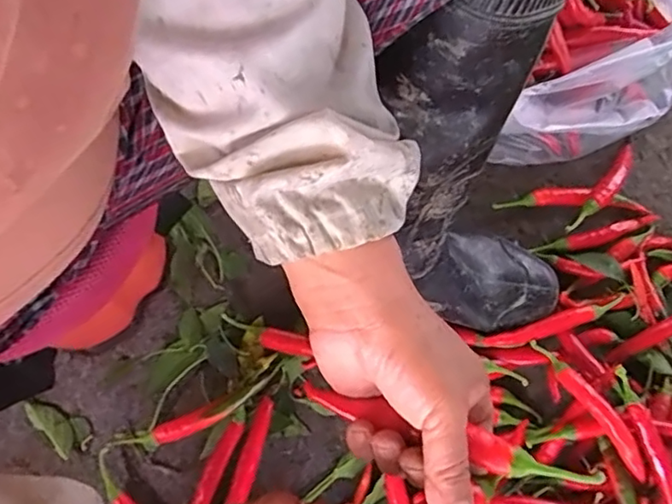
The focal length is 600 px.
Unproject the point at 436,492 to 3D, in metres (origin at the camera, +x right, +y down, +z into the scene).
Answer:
(0.049, 0.117, 0.289)

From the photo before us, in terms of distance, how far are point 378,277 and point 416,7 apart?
0.145 meters

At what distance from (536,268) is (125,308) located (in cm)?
39.8

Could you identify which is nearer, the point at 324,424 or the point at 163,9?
the point at 163,9

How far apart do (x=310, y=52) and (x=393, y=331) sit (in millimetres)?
138

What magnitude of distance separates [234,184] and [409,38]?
154mm

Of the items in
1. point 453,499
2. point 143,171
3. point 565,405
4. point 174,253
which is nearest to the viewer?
point 453,499

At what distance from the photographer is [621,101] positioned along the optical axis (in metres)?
0.643

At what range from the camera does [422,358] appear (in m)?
0.289

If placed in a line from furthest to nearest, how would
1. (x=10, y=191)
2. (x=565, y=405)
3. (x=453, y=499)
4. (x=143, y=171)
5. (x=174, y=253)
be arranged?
(x=174, y=253) > (x=565, y=405) > (x=143, y=171) > (x=453, y=499) > (x=10, y=191)

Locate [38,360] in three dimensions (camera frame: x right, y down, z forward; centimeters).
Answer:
(-27.9, 10.3, 59.8)

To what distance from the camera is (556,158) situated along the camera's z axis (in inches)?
25.68

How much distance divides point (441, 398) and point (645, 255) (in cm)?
42.3

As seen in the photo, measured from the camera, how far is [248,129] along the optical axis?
0.272 m

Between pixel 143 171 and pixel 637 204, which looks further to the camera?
pixel 637 204

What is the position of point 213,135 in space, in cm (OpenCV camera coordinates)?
(-5.5, -5.3, 27.9)

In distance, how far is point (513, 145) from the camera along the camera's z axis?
2.132ft

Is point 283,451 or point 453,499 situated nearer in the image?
point 453,499

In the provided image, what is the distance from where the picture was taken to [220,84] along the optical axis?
27.1 centimetres

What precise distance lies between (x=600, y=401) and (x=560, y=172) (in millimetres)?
267

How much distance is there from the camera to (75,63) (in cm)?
23.3

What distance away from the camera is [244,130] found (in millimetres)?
272

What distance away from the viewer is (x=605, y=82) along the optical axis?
1.952ft
